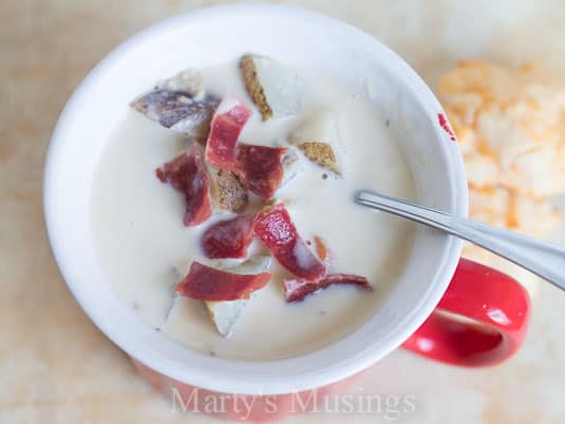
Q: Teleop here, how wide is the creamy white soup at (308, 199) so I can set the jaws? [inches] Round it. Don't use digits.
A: four inches
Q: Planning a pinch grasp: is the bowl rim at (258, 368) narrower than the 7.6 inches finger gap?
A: yes
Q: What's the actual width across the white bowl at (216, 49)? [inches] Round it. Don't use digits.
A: five inches
